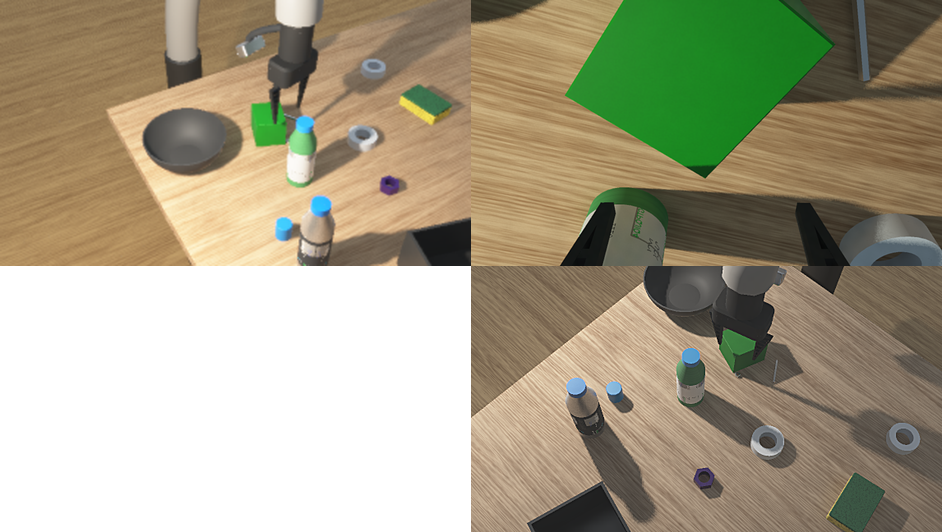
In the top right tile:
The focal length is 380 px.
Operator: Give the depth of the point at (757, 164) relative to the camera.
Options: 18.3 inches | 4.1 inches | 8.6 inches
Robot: 8.6 inches
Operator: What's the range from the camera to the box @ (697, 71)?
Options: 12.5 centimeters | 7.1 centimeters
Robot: 12.5 centimeters
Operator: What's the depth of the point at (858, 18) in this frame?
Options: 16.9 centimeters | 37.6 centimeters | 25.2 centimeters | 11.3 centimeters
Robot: 16.9 centimeters
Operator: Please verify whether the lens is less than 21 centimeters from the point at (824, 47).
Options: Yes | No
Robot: Yes
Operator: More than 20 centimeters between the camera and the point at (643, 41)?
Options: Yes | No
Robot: No
